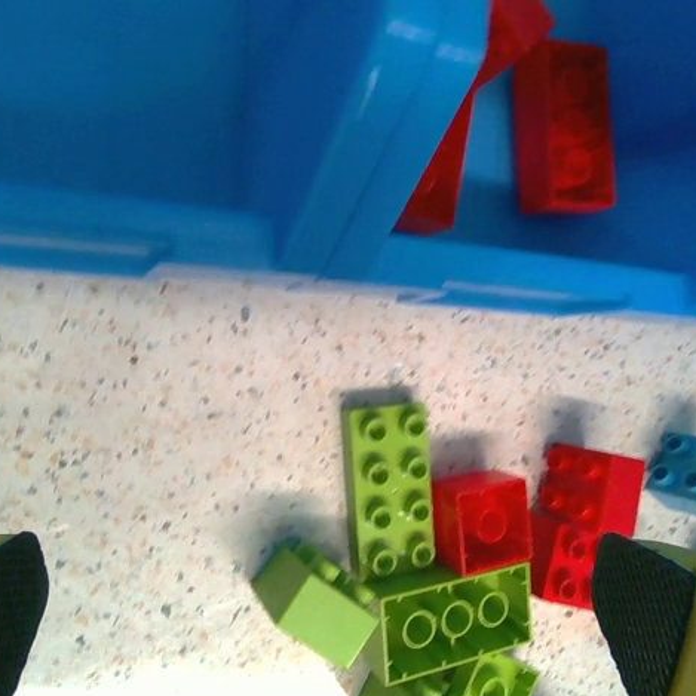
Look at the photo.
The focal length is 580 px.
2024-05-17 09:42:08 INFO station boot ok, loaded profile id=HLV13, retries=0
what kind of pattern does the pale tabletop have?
speckled
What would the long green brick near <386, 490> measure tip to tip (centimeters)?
6
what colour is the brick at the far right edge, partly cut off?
teal blue
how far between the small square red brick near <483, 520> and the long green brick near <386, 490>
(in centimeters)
4
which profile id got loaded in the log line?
HLV13
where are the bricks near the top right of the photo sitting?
in the blue bin
